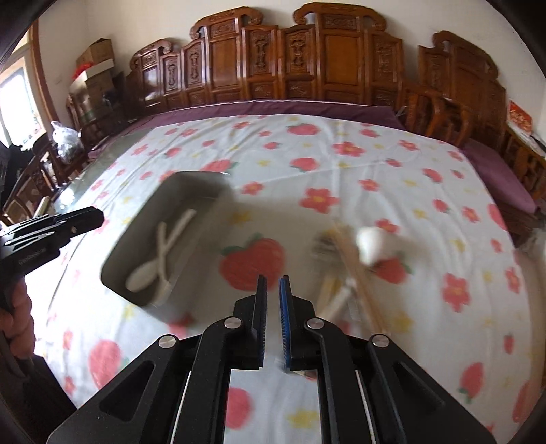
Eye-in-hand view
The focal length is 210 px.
If I'm looking through this camera, how far away is the spot at (123, 329), in cm? No need to be exact. 20 cm.
For this image, determine the depth of the spot at (121, 138). Answer in cm. No need to be exact. 72 cm.
If I'm looking through this camera, how far away is the spot at (123, 189), in cm? No need to be exact. 40 cm.
The spot at (224, 109): how much farther than the spot at (305, 364), in cm? No need to be exact. 94 cm.
nearer the camera? the spot at (412, 331) or the spot at (125, 242) The spot at (412, 331).
So how far is the spot at (123, 329) from the spot at (123, 189), in cm? No need to be exact. 34 cm.
